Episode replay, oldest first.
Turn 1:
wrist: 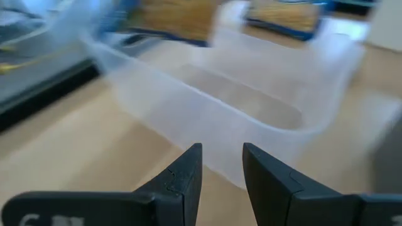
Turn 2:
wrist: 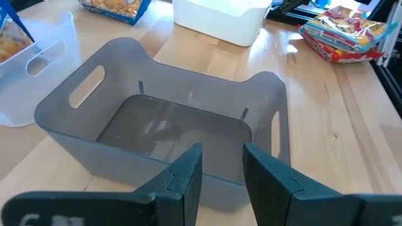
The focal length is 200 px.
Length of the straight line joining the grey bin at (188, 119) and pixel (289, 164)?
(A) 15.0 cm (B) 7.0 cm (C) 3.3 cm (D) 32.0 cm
(A)
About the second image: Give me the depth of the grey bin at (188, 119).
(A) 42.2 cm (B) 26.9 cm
(B)
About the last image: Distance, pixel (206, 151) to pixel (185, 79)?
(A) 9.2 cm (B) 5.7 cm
(A)
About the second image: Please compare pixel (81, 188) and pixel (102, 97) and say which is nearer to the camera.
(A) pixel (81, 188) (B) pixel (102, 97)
(A)
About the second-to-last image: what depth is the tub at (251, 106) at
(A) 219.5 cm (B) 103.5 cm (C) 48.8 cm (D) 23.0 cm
(D)
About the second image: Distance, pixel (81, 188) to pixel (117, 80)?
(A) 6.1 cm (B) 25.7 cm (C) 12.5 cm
(C)
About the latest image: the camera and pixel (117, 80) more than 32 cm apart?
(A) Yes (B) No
(B)
